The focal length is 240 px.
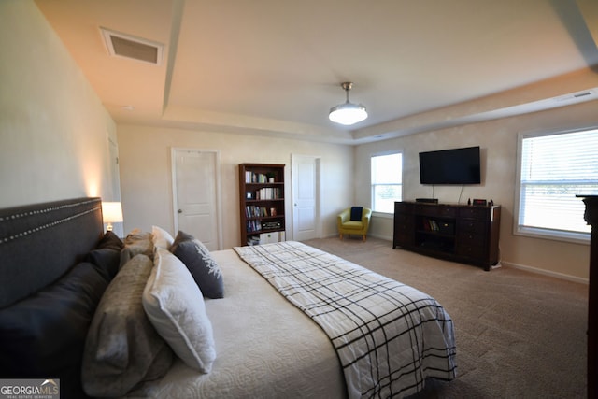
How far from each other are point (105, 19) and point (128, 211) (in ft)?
10.7

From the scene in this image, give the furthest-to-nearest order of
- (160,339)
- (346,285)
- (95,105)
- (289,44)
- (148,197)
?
(148,197)
(95,105)
(289,44)
(346,285)
(160,339)

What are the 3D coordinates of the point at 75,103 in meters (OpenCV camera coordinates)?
(-1.77, -0.76, 1.87)

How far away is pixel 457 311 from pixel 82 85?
13.9 ft

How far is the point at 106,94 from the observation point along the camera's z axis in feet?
8.58

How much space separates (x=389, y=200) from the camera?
564cm

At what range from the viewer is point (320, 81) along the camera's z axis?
2881 mm

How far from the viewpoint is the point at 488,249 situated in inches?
142

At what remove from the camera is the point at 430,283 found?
10.4 ft

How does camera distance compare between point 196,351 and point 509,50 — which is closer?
point 196,351

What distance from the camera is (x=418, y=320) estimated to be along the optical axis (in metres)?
1.42

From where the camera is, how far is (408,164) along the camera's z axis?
5.10 meters

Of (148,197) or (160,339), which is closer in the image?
(160,339)

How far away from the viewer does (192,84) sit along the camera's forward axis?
2.88 metres

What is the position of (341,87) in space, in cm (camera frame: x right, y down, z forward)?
(55, -144, 304)

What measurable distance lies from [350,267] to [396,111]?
125 inches

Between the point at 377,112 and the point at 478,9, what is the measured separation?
241cm

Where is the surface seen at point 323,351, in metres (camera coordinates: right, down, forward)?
(0.12, 0.71, 1.11)

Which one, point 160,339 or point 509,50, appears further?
point 509,50

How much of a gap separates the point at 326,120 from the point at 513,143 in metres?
3.02

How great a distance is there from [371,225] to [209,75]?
4839 mm

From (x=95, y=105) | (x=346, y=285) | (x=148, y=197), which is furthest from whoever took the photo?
(x=148, y=197)

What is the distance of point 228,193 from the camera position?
4719 millimetres
